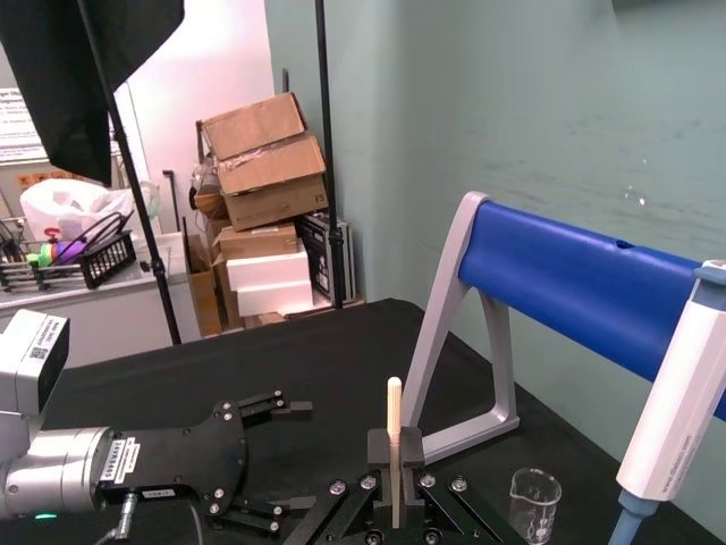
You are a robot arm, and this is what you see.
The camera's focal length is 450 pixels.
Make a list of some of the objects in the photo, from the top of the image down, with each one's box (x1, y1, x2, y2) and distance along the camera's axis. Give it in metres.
- cardboard box: [202, 93, 305, 160], 1.625 m
- cardboard box: [217, 133, 326, 195], 1.680 m
- cardboard box: [225, 175, 328, 230], 1.749 m
- white plastic bag: [20, 178, 159, 241], 1.238 m
- cardboard box: [213, 223, 297, 259], 1.719 m
- black plastic basket: [76, 232, 136, 290], 1.107 m
- cardboard box: [188, 235, 222, 336], 2.074 m
- white box: [227, 240, 310, 291], 1.682 m
- cardboard box: [213, 253, 245, 329], 2.125 m
- white pipette: [609, 261, 726, 545], 0.203 m
- white box: [237, 279, 313, 317], 1.737 m
- cardboard box: [244, 312, 285, 329], 1.694 m
- glass beaker: [509, 468, 562, 545], 0.390 m

